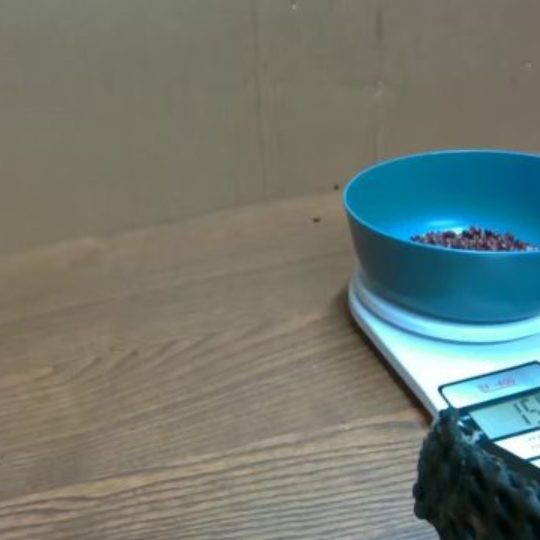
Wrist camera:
from the fingertips, is the bowl at (488, 233) under 7 inches away
=> nope
How far apart sideways are the gripper tips and the scale at (533, 393), and in what direction?
=> right: 7.7 inches
How far is the scale at (533, 393) beyond where the jaws currently end, along the gripper axis?
=> 5.9 inches
